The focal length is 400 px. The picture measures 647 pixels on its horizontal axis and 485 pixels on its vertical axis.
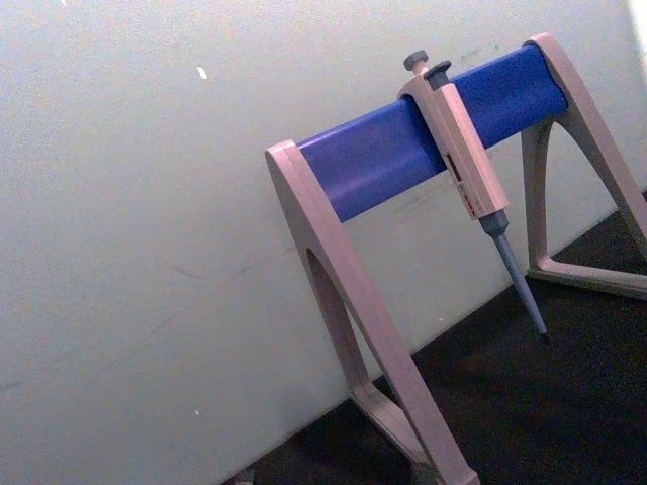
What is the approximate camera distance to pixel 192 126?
382 mm

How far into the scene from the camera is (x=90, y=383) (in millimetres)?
382

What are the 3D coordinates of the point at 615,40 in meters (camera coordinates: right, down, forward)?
(0.416, -0.281, 0.566)

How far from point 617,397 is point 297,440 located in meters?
0.313

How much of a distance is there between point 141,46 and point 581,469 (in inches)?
19.45

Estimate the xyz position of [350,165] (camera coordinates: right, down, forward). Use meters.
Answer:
(0.018, -0.051, 0.284)

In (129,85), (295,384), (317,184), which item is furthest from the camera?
(295,384)

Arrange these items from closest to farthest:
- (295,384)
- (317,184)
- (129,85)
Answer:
(317,184) < (129,85) < (295,384)

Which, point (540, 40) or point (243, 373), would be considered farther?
point (243, 373)

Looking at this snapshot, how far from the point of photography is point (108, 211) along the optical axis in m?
0.368

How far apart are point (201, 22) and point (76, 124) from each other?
0.485ft

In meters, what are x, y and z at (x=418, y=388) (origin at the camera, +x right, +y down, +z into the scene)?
(0.066, 0.108, 0.282)

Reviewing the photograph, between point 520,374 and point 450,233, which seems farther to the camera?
point 450,233

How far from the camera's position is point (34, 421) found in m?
0.372

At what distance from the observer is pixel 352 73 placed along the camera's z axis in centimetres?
42.9

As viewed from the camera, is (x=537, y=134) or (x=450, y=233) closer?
(x=537, y=134)

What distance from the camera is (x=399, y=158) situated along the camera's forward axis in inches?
11.52

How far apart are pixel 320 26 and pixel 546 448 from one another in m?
0.436

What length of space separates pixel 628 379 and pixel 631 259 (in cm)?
19.0

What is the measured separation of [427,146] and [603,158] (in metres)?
0.160

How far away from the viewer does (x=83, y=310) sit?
372mm

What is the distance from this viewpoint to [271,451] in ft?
1.488

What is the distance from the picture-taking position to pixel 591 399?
32.5cm
